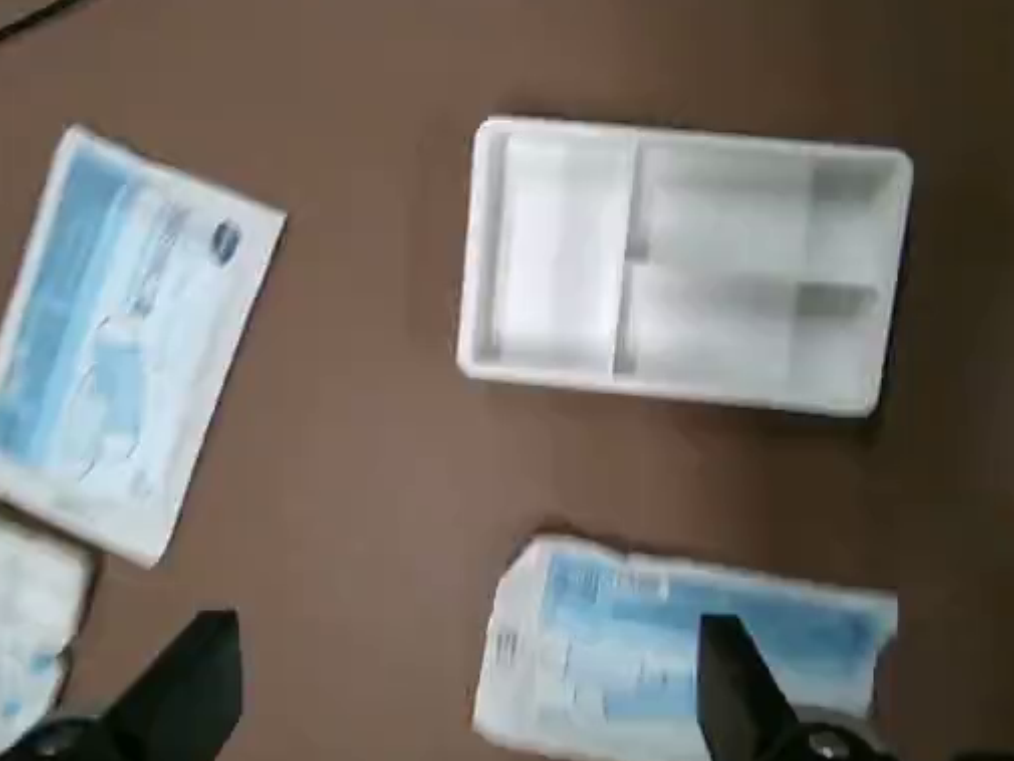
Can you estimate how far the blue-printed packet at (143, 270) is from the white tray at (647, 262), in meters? Just about 0.308 meters.
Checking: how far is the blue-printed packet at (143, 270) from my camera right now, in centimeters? It's about 47.9 centimeters away.
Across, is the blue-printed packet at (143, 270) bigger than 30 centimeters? no
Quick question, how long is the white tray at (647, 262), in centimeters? It measures roughly 23.6 centimeters.
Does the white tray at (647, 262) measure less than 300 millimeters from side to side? yes
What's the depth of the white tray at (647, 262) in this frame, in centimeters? The camera is 46.0 centimeters from the white tray at (647, 262).
